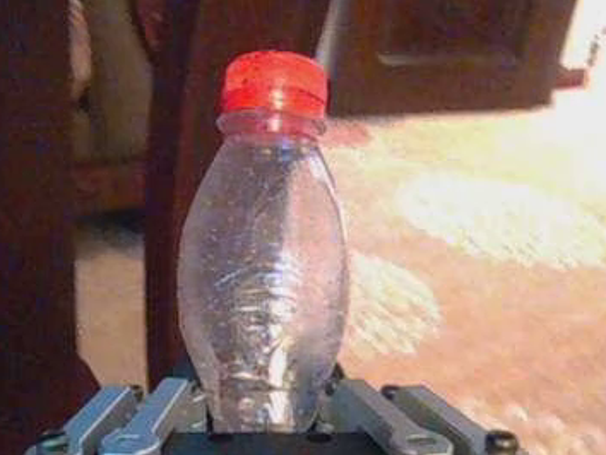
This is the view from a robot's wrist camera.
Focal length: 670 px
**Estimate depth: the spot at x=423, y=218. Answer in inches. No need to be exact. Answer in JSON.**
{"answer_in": 57}

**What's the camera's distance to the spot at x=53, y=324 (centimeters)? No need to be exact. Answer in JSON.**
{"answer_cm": 71}

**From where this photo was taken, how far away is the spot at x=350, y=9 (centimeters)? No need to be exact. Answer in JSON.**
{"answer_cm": 183}

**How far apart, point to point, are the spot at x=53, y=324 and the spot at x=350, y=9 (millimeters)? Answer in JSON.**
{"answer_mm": 1379}

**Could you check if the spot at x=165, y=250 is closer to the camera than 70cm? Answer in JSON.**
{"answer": true}

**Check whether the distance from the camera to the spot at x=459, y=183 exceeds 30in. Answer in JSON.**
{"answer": true}

